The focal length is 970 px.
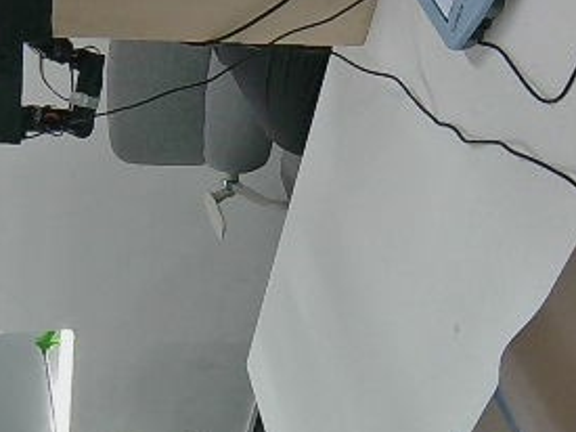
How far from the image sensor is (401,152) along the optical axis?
1165 millimetres

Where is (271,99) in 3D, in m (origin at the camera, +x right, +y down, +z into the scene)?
(-0.026, -0.175, 1.486)

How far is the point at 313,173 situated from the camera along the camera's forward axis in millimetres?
1432

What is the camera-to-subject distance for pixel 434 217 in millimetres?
1088

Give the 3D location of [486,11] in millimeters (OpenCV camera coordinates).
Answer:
(186, -191, 949)

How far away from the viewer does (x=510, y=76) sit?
0.947m

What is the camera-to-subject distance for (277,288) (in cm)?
159.5

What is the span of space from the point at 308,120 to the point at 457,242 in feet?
1.657

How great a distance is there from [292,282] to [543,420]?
0.838 meters

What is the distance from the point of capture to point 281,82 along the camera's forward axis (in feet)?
4.799

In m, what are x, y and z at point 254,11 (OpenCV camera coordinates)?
(-0.041, -0.245, 1.187)

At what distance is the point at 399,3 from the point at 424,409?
18.62 inches

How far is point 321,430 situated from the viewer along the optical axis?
1417mm

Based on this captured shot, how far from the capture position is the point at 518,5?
3.056ft

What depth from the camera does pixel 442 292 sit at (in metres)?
1.068
